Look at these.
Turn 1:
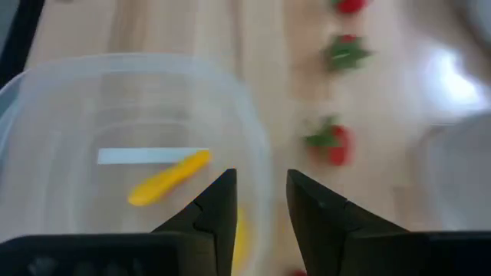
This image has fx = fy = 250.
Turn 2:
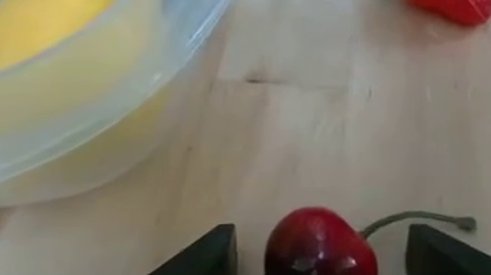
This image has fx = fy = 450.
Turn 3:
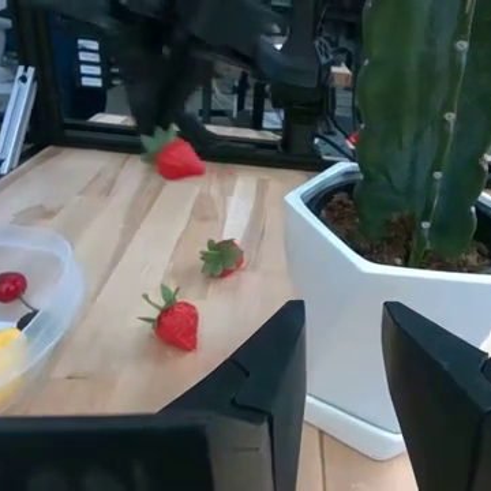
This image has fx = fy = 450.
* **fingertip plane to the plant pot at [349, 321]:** 9.3 cm
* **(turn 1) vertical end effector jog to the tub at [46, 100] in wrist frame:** up: 1.4 cm
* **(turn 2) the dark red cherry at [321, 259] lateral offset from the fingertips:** left: 0.4 cm
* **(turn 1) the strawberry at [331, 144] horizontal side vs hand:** right
